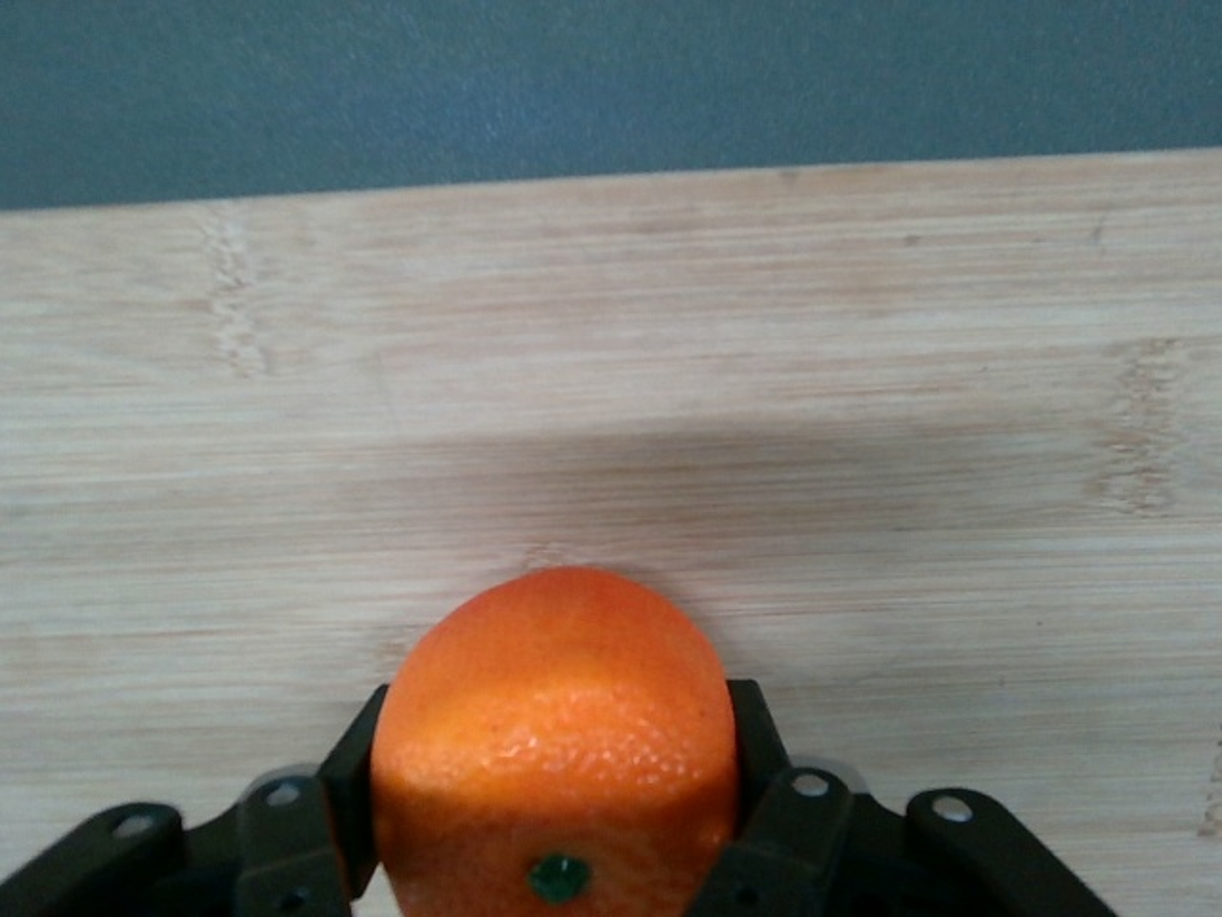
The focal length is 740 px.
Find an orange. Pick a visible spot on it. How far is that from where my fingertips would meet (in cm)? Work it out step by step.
Where the fingertips would meet: at (570, 746), depth: about 16.4 cm
Orange: at (554, 772), depth: about 11.1 cm
Forward = object depth - fingertip depth = 11.1 - 16.4 = -5.3 cm
Right of the fingertips: about 0.1 cm
Down from the fingertips: about -1.6 cm
Distance = sqrt(forward^2 + right^2 + down^2) = sqrt((-5.3)^2 + 0.1^2 + (-1.6)^2) = 5.5 cm
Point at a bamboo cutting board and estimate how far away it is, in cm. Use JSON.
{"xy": [888, 415], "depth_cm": 15.1}
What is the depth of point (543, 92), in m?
0.148
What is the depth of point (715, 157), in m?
0.150
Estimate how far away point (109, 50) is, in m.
0.147
